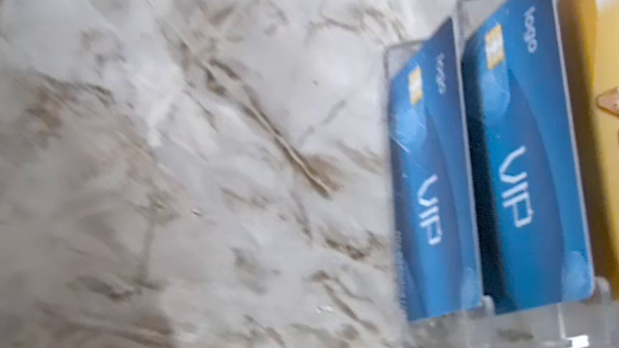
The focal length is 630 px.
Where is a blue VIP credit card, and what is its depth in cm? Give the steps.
Pixel: (516, 93)
Edge pixels: (507, 0), (541, 305)
Size in the image = √((541 − 507)² + (305 − 0)²) = 307 px
Actual size ≈ 8.4 cm
Distance from the camera = focal length × actual size ÷ size in the image = 630 × 8.4 ÷ 307 = 17.2 cm
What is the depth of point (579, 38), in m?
0.175
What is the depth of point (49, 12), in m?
0.291
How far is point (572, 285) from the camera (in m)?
0.156
